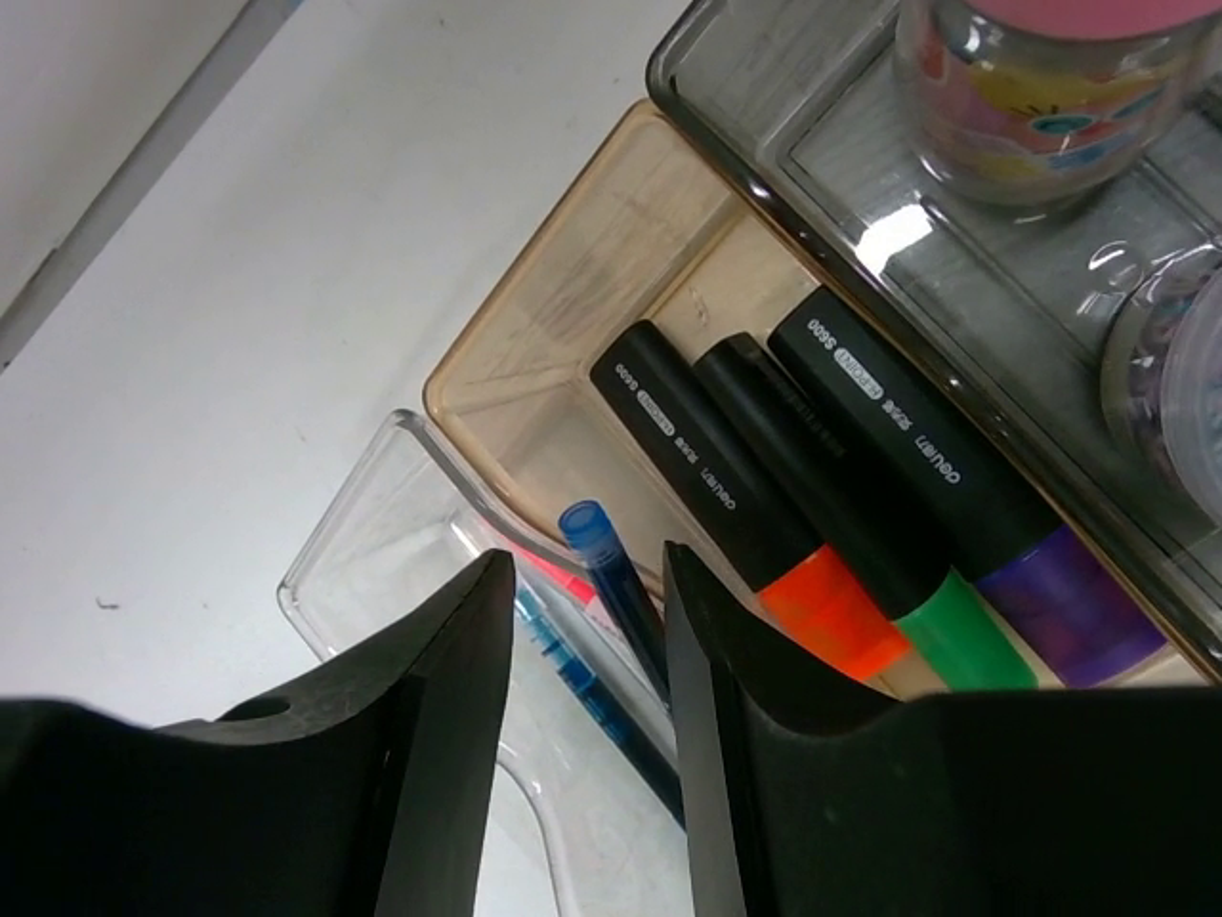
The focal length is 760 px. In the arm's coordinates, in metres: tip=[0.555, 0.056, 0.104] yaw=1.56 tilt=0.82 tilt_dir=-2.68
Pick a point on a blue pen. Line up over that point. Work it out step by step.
Blue pen: at (587, 530)
Where the gripper would land: (598, 555)
Error right in the picture ≈ -0.002 m
Error up in the picture ≈ 0.005 m
Picture right, in the arm's axes = (cos(yaw), sin(yaw)) = (cos(1.56), sin(1.56)) = (0.011, 1.000)
Picture up, in the arm's axes = (-sin(yaw), cos(yaw)) = (-1.000, 0.011)
Move = error right × picture right + error up × picture up = -0.002 × (0.011, 1.000) + 0.005 × (-1.000, 0.011) = (-0.005, -0.002) m
Goal = tip + move = (0.555, 0.056) + (-0.005, -0.002) = (0.550, 0.054) m
Length of the move = √((-0.005)² + (-0.002)²) = 0.005 m
Lined up to begin with (within 0.02 m)? 0.005 < 0.02, so yes
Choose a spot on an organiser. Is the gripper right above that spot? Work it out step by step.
Organiser: at (1003, 300)
Where the gripper would land: (598, 555)
Error right in the picture ≈ 0.070 m
Error up in the picture ≈ 0.051 m
Picture right, in the arm's axes = (cos(yaw), sin(yaw)) = (cos(1.56), sin(1.56)) = (0.011, 1.000)
Picture up, in the arm's axes = (-sin(yaw), cos(yaw)) = (-1.000, 0.011)
Move = error right × picture right + error up × picture up = 0.070 × (0.011, 1.000) + 0.051 × (-1.000, 0.011) = (-0.050, 0.071) m
Goal = tip + move = (0.555, 0.056) + (-0.050, 0.071) = (0.505, 0.127) m
Length of the move = √((-0.050)² + 0.071²) = 0.087 m
Lined up (within 0.02 m)? 0.087 ≥ 0.02, so no
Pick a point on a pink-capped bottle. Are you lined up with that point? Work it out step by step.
Pink-capped bottle: at (1037, 100)
Where the gripper would land: (598, 555)
Error right in the picture ≈ 0.072 m
Error up in the picture ≈ 0.074 m
Picture right, in the arm's axes = (cos(yaw), sin(yaw)) = (cos(1.56), sin(1.56)) = (0.011, 1.000)
Picture up, in the arm's axes = (-sin(yaw), cos(yaw)) = (-1.000, 0.011)
Move = error right × picture right + error up × picture up = 0.072 × (0.011, 1.000) + 0.074 × (-1.000, 0.011) = (-0.073, 0.073) m
Goal = tip + move = (0.555, 0.056) + (-0.073, 0.073) = (0.482, 0.129) m
Length of the move = √((-0.073)² + 0.073²) = 0.103 m
Lined up (within 0.02 m)? 0.103 ≥ 0.02, so no
